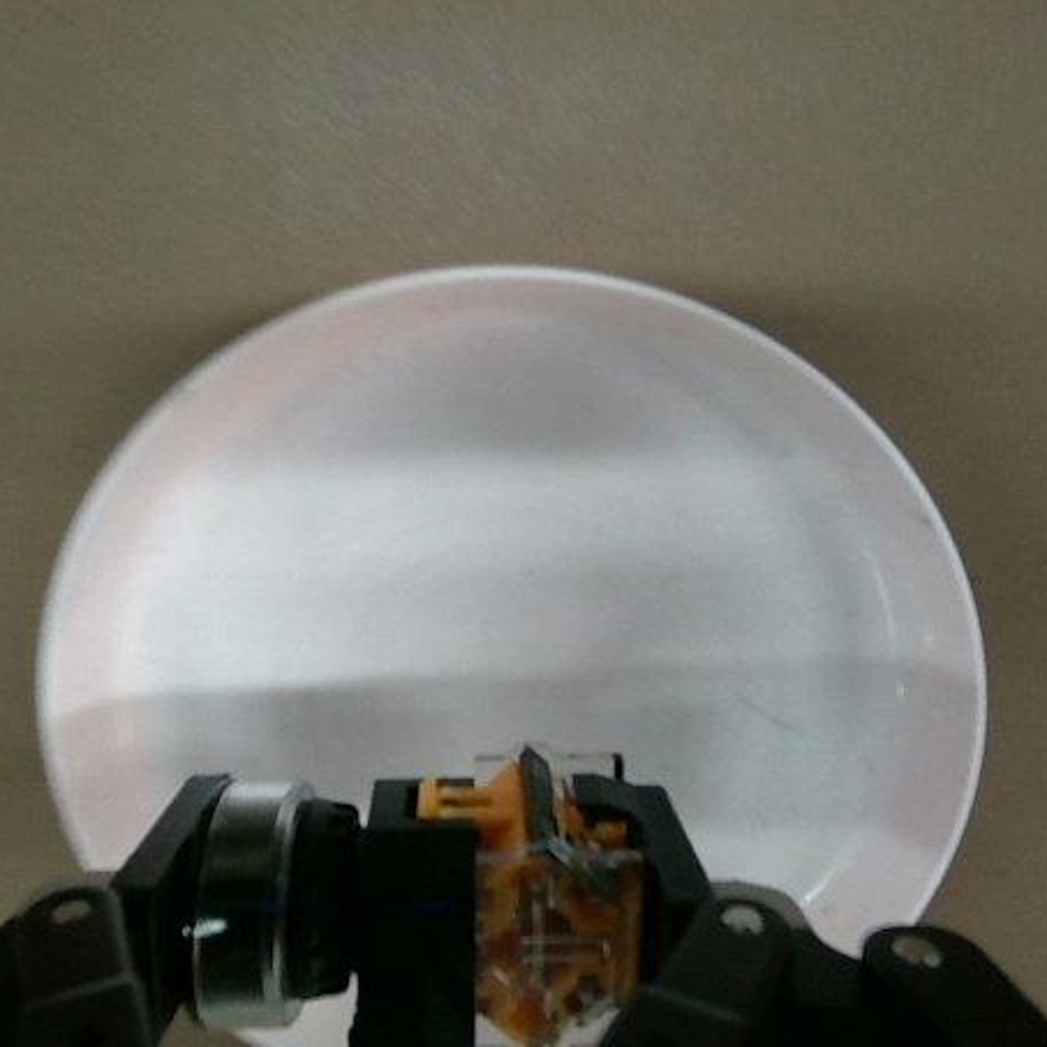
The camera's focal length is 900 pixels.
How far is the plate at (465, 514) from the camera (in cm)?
16.8
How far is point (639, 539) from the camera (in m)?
0.18
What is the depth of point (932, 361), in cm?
17.3
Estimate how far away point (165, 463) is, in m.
0.17
